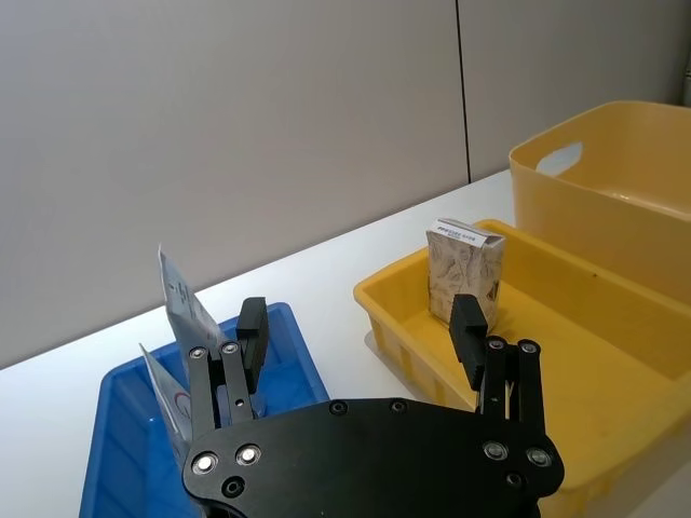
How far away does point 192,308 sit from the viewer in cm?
29.1

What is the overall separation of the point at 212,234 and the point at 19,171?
195mm

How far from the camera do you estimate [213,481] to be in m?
0.105

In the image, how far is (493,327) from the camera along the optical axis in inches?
15.50

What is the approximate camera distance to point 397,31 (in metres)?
0.491

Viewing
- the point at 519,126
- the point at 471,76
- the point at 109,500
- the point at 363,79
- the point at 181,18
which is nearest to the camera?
the point at 109,500

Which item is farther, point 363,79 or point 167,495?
point 363,79

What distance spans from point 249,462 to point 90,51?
0.418 meters

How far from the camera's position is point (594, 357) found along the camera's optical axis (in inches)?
13.50

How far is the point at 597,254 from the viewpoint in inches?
14.07

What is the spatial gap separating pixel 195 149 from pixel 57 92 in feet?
0.427

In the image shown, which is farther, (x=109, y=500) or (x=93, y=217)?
(x=93, y=217)

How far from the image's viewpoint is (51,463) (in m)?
0.373

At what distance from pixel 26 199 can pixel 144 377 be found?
0.215 m

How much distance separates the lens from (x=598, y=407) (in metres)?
0.310

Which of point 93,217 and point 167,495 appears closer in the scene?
point 167,495

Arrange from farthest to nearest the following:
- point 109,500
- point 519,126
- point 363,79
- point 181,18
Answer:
point 519,126 → point 363,79 → point 181,18 → point 109,500

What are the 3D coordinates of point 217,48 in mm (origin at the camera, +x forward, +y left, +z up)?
(422, 127, 212)

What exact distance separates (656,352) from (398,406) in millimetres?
294

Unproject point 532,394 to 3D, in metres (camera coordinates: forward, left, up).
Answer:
(0.141, -0.063, -0.045)

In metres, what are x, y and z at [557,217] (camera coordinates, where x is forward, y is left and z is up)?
(0.369, -0.187, 0.037)

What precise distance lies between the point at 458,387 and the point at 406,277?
145 mm

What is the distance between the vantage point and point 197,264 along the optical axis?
52.3cm
